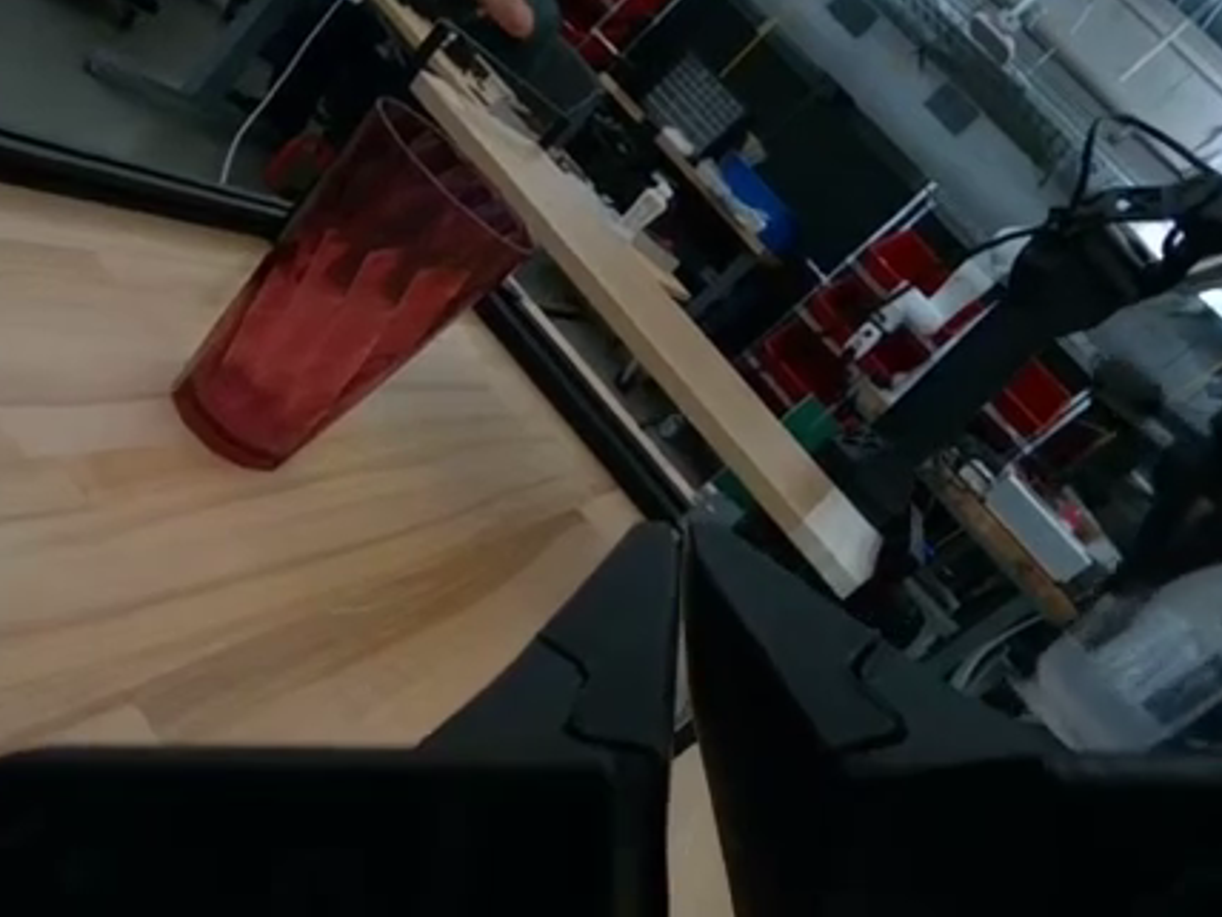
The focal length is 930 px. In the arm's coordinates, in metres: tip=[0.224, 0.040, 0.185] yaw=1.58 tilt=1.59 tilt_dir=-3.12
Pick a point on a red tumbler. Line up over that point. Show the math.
Red tumbler: at (404, 241)
Going straight down, the gripper lands: below the picture
Gap right in the picture ≈ -0.058 m
Gap up in the picture ≈ 0.273 m
Picture right, in the arm's axes = (cos(yaw), sin(yaw)) = (cos(1.58), sin(1.58)) = (-0.009, 1.000)
Picture up, in the arm's axes = (-sin(yaw), cos(yaw)) = (-1.000, -0.009)
Move = gap right × picture right + gap up × picture up = -0.058 × (-0.009, 1.000) + 0.273 × (-1.000, -0.009) = (-0.272, -0.060) m
Target = tip + move = (0.224, 0.040) + (-0.272, -0.060) = (-0.048, -0.020) m
Distance to move = √((-0.272)² + (-0.060)²) = 0.279 m
Already lined up (within 0.02 m)? 0.279 ≥ 0.02, so no
